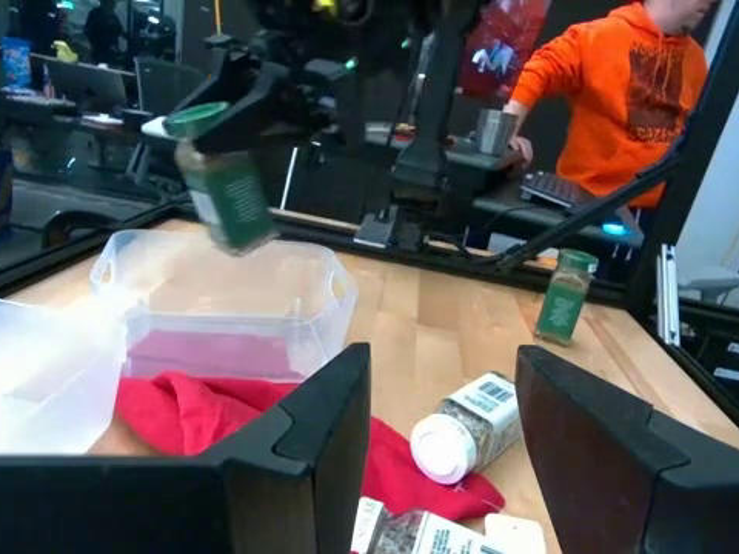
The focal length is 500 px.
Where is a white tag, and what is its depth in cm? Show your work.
Position in the image: (487, 397)
Opposite edges: (477, 379), (503, 450)
Span in pixels = sqrt((503 - 477)^2 + (450 - 379)^2) = 76 px
Real span ≈ 5.5 cm
Depth = focal length * real span / span in pixels = 500 * 5.5 / 76 = 36.2 cm
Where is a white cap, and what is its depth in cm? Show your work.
Position in the image: (442, 443)
Opposite edges: (417, 423), (466, 472)
Span in pixels = sqrt((466 - 417)^2 + (472 - 423)^2) = 69 px
Real span ≈ 4.5 cm
Depth = focal length * real span / span in pixels = 500 * 4.5 / 69 = 32.6 cm
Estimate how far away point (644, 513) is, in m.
0.060
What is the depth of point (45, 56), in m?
2.797
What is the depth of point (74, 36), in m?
2.960
